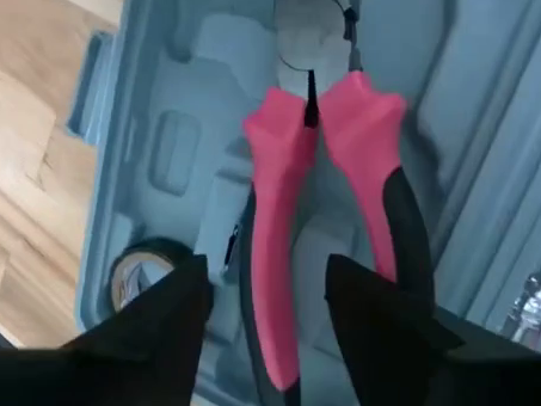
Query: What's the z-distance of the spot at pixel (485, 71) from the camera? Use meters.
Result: 0.124 meters from the camera.
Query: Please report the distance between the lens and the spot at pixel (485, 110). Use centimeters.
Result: Roughly 12.6 centimeters from the viewpoint.
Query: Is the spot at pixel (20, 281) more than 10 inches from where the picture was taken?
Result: no
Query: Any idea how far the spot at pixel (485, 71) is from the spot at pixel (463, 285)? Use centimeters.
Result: Roughly 6.8 centimeters in a straight line.
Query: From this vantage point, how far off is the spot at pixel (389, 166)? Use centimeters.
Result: I'd estimate 10.0 centimeters.
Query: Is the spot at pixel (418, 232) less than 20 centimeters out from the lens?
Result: yes
